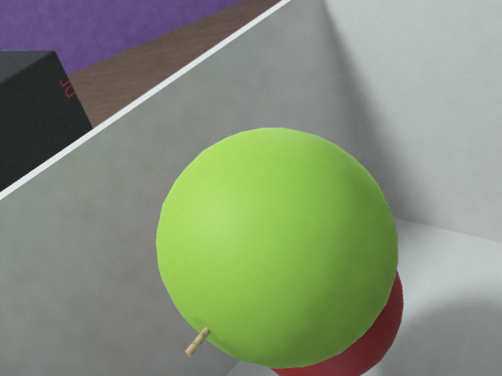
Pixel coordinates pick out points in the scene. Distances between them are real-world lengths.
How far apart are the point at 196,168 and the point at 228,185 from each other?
0.018 metres

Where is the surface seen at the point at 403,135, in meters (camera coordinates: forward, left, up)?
(0.425, -0.092, 0.031)

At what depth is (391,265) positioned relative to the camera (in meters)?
0.226

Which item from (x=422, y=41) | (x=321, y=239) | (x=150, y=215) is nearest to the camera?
(x=321, y=239)

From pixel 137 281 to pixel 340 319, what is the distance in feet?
0.517

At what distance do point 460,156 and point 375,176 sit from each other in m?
0.072

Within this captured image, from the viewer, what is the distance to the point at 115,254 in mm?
335

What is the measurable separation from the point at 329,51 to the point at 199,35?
3.236 metres

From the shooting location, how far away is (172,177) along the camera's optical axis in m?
0.352

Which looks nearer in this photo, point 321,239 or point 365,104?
point 321,239

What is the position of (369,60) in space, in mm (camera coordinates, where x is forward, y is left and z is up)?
(408, -69, 74)

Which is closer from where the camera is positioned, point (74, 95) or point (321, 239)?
point (321, 239)

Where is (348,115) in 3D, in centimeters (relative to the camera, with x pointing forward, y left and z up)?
(44.2, -6.1, 4.6)

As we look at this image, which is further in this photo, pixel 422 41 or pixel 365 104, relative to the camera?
pixel 365 104

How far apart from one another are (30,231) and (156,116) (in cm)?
8.1

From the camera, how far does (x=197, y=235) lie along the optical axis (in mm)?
213

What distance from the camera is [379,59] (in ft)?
1.322

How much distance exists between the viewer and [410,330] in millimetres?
387

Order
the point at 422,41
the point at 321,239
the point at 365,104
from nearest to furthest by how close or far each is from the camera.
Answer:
1. the point at 321,239
2. the point at 422,41
3. the point at 365,104

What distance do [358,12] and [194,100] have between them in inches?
4.37

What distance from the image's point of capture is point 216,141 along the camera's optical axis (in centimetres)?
36.8

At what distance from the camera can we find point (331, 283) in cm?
20.7

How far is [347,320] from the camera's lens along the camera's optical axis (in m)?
0.215
